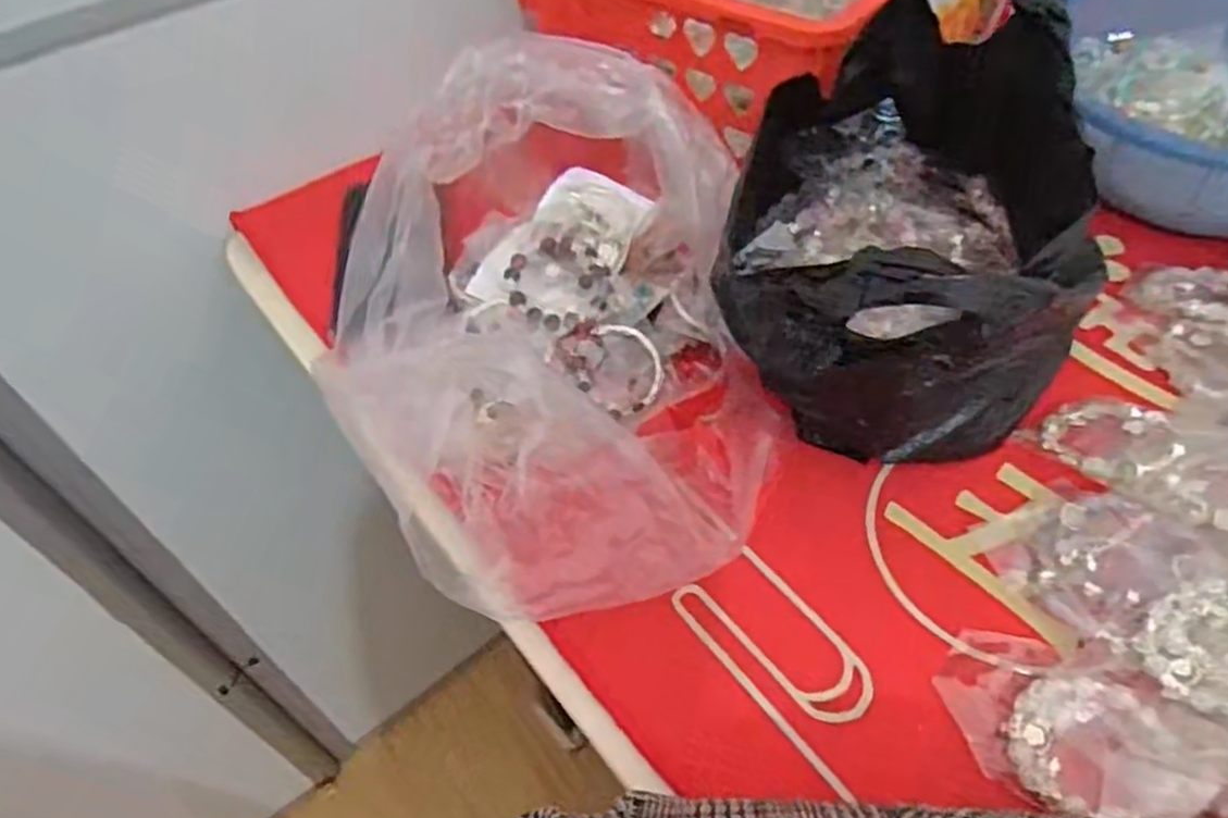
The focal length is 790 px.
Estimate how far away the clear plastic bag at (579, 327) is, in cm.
40.8
